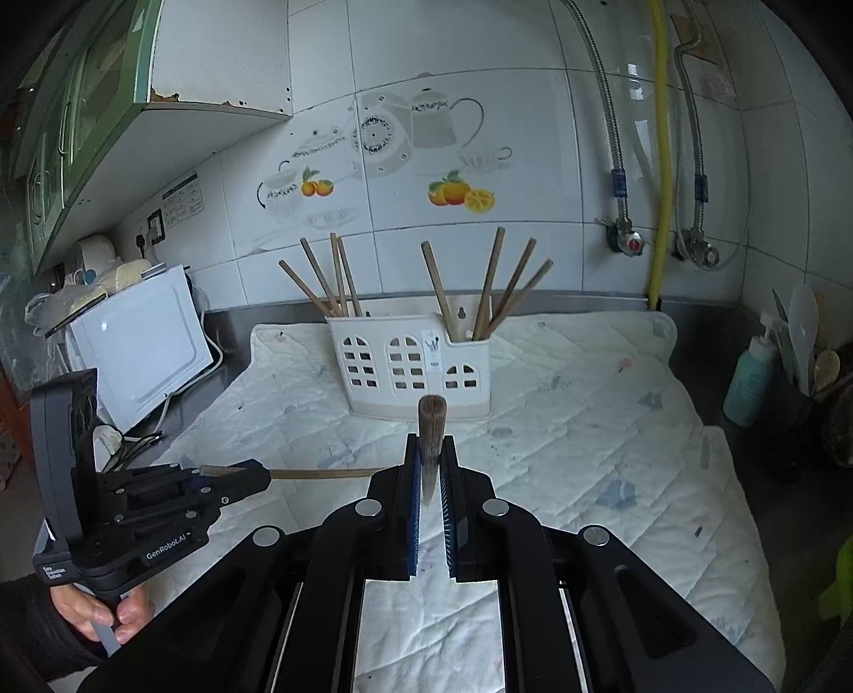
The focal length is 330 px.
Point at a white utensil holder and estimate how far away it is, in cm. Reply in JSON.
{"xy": [398, 354], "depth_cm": 38.0}
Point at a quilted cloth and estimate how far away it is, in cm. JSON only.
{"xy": [590, 434], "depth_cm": 35.0}
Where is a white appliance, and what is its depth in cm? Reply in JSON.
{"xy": [143, 338], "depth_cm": 46.8}
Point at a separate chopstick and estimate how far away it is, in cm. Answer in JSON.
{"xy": [481, 323], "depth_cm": 34.4}
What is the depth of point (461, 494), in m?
0.09
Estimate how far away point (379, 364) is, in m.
0.39
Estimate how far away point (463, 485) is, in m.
0.09
